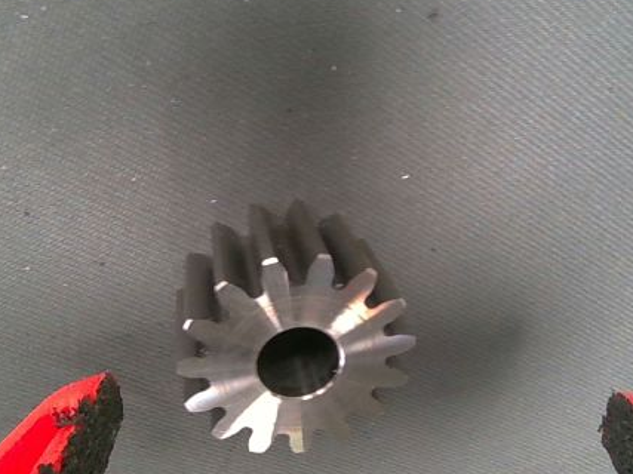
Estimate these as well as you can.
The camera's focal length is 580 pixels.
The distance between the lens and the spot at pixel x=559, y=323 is 0.138 m.
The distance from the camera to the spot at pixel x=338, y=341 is 0.097 m.
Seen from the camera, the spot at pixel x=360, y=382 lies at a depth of 0.101 m.
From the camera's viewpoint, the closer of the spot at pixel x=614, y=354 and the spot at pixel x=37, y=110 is the spot at pixel x=37, y=110.
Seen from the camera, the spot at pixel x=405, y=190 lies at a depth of 0.116 m.
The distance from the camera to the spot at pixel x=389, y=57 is 0.105 m.
